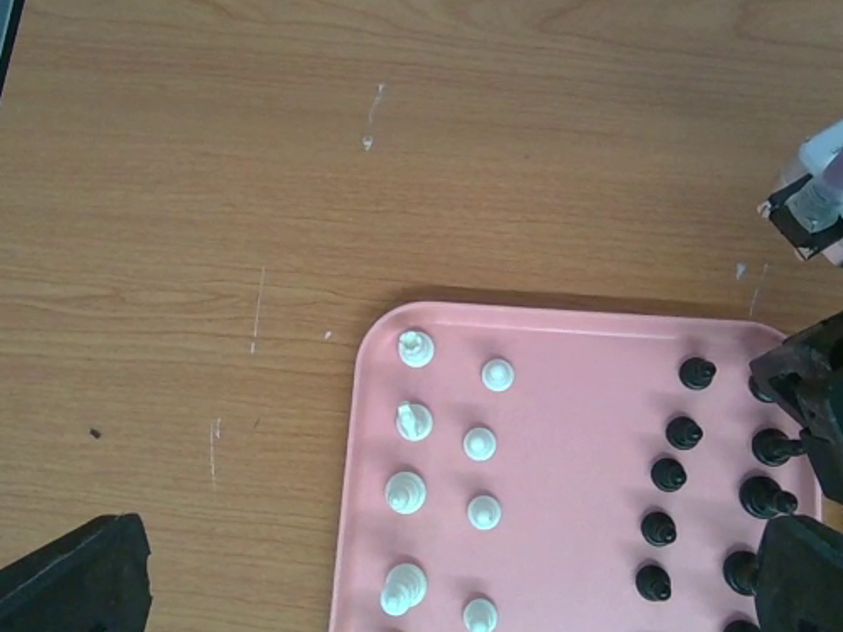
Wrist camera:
Horizontal alignment with the black pawn seen at (764, 499) requires moving which way, left or right?
[A] right [B] left
A
Horizontal alignment with the pink tray seen at (592, 400) requires moving which way, left or right?
[A] left [B] right
B
How far should I advance the hand so its fingertips are level with the pink tray seen at (592, 400)?
[A] 14.0 cm [B] 29.9 cm [C] 20.4 cm [D] 43.6 cm
C
